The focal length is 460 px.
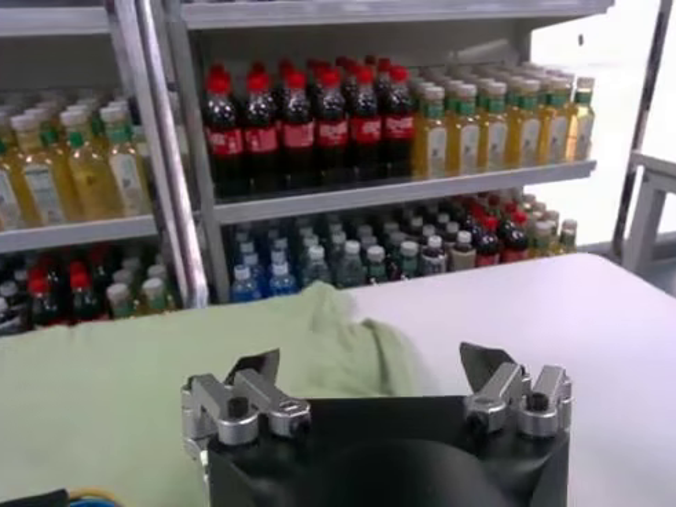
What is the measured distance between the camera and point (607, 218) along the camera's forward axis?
1.789 metres

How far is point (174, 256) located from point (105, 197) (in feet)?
0.676

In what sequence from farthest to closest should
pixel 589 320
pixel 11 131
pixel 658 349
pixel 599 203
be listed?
pixel 599 203 → pixel 11 131 → pixel 589 320 → pixel 658 349

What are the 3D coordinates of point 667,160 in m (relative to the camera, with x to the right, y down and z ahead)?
(0.630, -0.178, 0.837)

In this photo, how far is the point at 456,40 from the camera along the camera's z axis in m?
1.246

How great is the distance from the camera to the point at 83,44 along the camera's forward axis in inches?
42.77

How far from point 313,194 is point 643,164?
26.54 inches

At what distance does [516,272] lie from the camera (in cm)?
46.6

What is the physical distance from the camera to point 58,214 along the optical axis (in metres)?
0.883

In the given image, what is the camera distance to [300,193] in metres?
0.953

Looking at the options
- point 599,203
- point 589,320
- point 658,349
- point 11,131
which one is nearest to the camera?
point 658,349

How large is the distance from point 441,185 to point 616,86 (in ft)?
3.497

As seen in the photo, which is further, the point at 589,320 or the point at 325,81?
the point at 325,81

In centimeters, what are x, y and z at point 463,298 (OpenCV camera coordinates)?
(11.9, 4.3, 42.7)

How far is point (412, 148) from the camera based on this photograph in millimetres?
996

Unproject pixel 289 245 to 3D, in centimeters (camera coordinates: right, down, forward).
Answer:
(-11.7, -1.8, 113.2)

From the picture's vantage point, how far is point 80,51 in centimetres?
109.1

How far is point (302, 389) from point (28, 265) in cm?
101.5

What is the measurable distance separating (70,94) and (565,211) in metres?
1.644

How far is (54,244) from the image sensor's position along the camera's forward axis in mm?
883

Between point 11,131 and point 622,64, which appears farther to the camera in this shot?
point 622,64

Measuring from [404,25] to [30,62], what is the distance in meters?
0.899

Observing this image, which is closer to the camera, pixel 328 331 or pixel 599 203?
pixel 328 331
